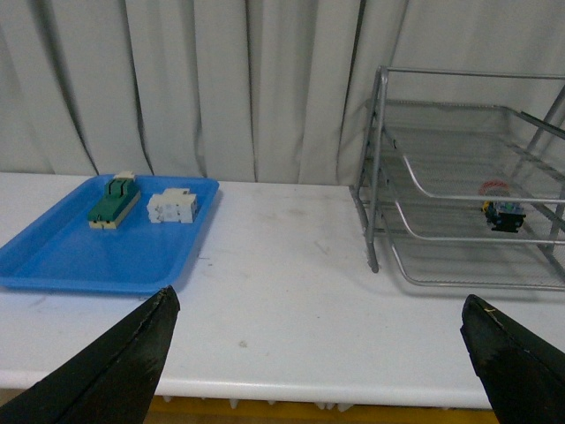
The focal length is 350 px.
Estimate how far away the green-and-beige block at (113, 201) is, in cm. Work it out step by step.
Real size: about 5.9 cm
Edge pixels: (103, 194), (128, 213)
Size in pixels = sqrt((128 - 103)^2 + (213 - 194)^2) = 31 px
Distance from the camera = focal length * real size / size in pixels = 350 * 5.9 / 31 = 66.6 cm
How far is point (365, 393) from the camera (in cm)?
35.8
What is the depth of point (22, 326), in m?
0.414
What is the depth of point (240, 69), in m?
0.616
